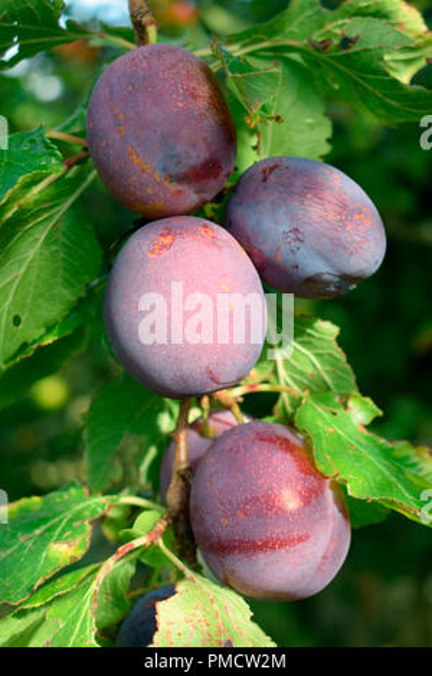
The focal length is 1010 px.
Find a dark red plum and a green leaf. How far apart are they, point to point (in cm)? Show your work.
Dark red plum: pixel (185, 308), depth ≈ 26.5 cm
Green leaf: pixel (206, 619), depth ≈ 28.1 cm
Gap in the image plane ≈ 8.6 cm
Depth gap = 28.1 − 26.5 = 1.6 cm
Straight-line distance = √(gap in the image plane² + depth gap²) = √(8.6² + 1.6²) = 8.7 cm
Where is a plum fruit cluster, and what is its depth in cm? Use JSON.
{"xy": [213, 261], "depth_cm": 27.1}
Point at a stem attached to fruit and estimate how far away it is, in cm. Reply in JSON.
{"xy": [182, 489], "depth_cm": 30.7}
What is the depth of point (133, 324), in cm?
26.9
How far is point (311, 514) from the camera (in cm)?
28.8
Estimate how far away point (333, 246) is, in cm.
28.4
